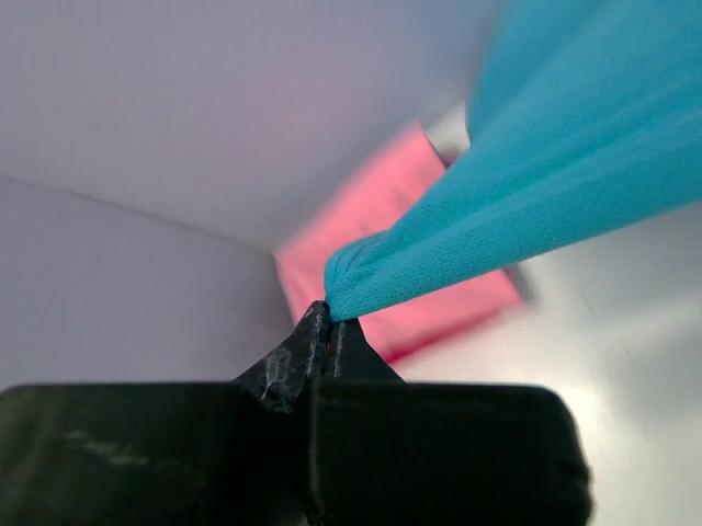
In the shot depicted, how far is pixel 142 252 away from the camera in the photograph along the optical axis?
0.484 metres

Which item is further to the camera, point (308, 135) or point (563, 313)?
point (308, 135)

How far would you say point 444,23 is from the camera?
417 mm

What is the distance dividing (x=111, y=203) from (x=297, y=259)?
8.61 inches

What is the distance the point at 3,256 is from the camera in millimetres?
369

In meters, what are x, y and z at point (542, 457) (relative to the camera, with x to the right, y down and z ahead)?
(0.014, 0.014, 0.031)

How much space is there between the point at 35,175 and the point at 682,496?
0.632 m

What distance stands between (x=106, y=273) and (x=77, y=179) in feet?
0.330

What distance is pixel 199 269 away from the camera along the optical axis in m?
0.537

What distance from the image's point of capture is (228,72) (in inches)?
15.27

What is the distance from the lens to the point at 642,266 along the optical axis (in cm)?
37.5

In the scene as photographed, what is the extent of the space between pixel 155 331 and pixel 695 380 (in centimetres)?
49.1

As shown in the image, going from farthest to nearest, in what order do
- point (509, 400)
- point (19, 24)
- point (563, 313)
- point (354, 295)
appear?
point (563, 313), point (19, 24), point (354, 295), point (509, 400)

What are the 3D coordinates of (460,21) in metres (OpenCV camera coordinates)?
(0.107, -0.242, 0.420)

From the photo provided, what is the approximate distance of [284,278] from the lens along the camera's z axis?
1.599 ft

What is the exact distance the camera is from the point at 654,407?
0.353 meters

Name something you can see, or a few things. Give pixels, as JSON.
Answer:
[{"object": "cloth", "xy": [516, 209]}]

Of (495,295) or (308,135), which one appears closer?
(495,295)
